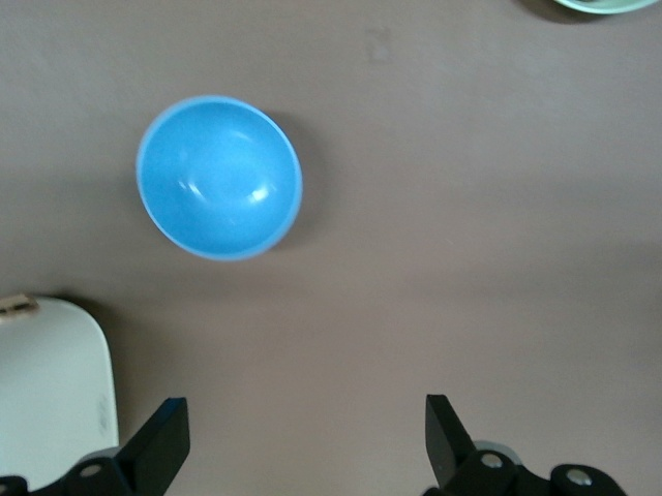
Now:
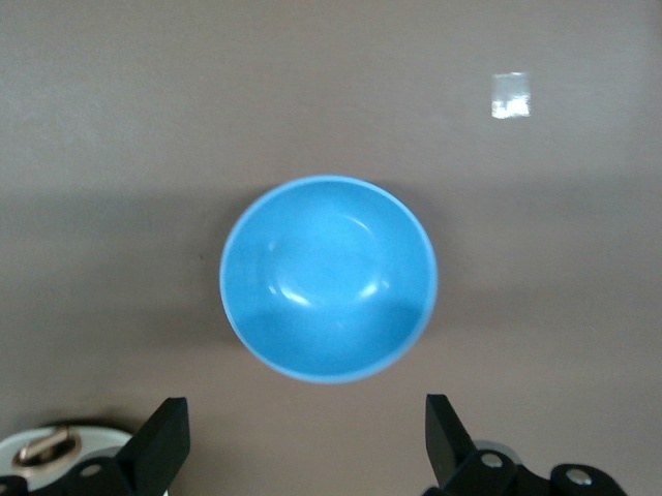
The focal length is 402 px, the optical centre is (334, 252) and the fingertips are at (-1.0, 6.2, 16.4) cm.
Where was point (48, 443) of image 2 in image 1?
[11, 301]
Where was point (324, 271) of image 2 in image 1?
[222, 177]
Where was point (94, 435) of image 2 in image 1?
[51, 305]
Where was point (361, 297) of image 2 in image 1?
[249, 199]
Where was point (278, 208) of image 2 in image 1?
[183, 121]
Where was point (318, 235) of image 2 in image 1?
[218, 148]
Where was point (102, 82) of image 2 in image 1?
[49, 17]
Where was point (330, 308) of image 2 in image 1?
[226, 206]
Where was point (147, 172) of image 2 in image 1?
[86, 92]
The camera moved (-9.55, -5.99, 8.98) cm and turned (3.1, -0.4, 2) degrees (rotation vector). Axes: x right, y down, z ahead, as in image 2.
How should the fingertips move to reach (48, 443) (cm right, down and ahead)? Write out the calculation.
In image 1: (11, 301)
Lens distortion: small
With the camera's turn undone = (11, 301) rotated by (-3.1, 0.4, -2) degrees = (15, 334)
Shift in y = 334 − 443 = -109 px
Pixels from centre = 334 − 252 = 82 px
Depth = (focal length × move down − pixels from centre × move ahead) / shift = (402 × (-5.99) − 82 × 8.98) / (-109) = (-2407.98 − 736.36) / (-109) = -3144.34 / (-109) = 28.8 cm
Right of the camera ≈ -20.7 cm
Down from the camera ≈ 13.9 cm
From the fingertips = (right, down, depth) − fingertips = (-20.7, 13.9, 28.8) − (-1.0, 6.2, 16.4) = (-19.7, 7.7, 12.4) cm
Is that point where the fingertips would close? no
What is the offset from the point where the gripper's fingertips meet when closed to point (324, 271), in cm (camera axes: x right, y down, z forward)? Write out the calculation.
In image 1: (222, 177)
Lens distortion: small
With the camera's turn undone = (222, 177) rotated by (-3.1, 0.4, -2) degrees = (224, 203)
Shift in x = 224 − 324 = -100 px
Pixels from centre = 224 − 334 = -110 px
Depth = (focal length × move right − pixels from centre × move ahead) / shift = (402 × (-9.55) − (-110) × 8.98) / (-100) = (-3839.1 − (-987.8)) / (-100) = -2851.3 / (-100) = 28.5 cm
Right of the camera = (x − centre x) × depth / focal length = (324 − 334) × 28.5 / 402 = -0.7 cm
Down from the camera = (y − centre y) × depth / focal length = (271 − 252) × 28.5 / 402 = 1.3 cm
From the fingertips = (right, down, depth) − fingertips = (-0.7, 1.3, 28.5) − (-1.0, 6.2, 16.4) = (0.3, -4.9, 12.1) cm
Is that point where the fingertips would close? no
